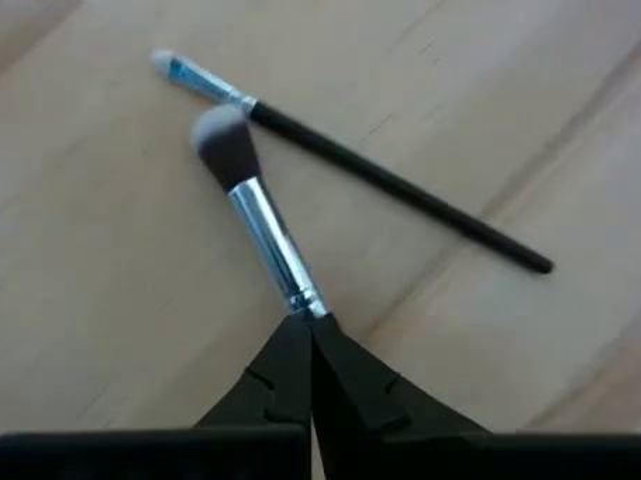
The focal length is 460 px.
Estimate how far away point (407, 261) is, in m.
0.142
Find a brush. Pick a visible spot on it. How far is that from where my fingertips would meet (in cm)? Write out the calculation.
Where the fingertips would meet: at (313, 337), depth ≈ 11.0 cm
Brush: at (178, 69), depth ≈ 14.5 cm
Forward = object depth − fingertip depth = 14.5 − 11.0 = 3.5 cm
Right of the fingertips ≈ -4.0 cm
Down from the fingertips ≈ -7.9 cm
Straight-line distance = √(forward² + right² + down²) = √(3.5² + (-4.0)² + (-7.9)²) = 9.5 cm
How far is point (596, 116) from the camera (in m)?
0.143
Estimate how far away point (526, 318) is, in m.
0.141
